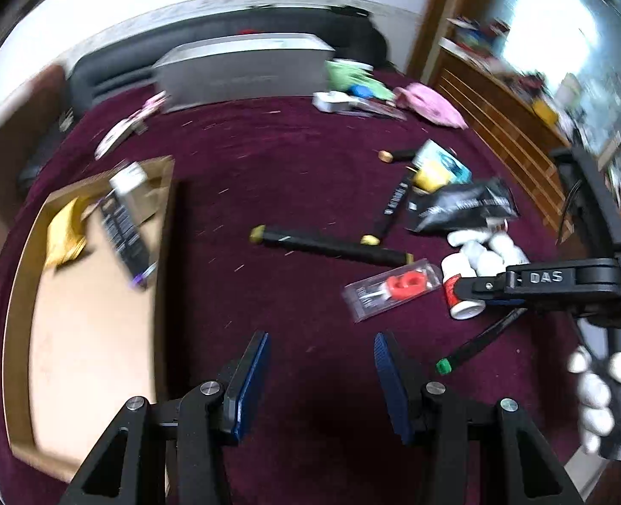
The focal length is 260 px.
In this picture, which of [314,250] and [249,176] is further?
[249,176]

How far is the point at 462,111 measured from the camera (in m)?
0.951

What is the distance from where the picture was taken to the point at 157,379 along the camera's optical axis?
0.477 feet

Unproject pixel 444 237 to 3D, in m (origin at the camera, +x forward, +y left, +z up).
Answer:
(0.269, -0.151, 0.019)

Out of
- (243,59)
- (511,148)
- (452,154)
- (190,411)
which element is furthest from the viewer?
(511,148)

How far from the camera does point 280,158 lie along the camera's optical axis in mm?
312

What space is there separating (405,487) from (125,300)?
284 millimetres

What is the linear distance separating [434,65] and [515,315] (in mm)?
1478

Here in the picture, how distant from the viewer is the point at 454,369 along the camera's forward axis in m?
0.184

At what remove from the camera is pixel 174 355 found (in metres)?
0.175

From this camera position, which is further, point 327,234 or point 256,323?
point 327,234

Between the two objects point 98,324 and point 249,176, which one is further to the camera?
point 249,176

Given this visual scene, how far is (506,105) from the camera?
0.686 metres

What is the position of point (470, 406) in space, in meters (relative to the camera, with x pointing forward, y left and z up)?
(0.060, -0.050, -0.047)

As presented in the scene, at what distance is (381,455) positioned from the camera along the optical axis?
0.486 ft

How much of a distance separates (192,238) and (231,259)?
49 mm

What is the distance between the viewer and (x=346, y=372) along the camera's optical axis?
184 mm

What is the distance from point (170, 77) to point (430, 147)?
0.420 meters

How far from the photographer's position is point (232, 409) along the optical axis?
0.211 feet

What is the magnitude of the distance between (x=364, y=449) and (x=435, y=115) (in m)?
0.519

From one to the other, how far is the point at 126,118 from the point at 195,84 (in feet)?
0.537

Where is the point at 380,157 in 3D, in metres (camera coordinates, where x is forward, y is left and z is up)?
(0.337, -0.095, 0.133)

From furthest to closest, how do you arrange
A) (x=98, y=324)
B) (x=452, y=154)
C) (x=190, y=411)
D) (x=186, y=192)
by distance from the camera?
1. (x=452, y=154)
2. (x=186, y=192)
3. (x=98, y=324)
4. (x=190, y=411)
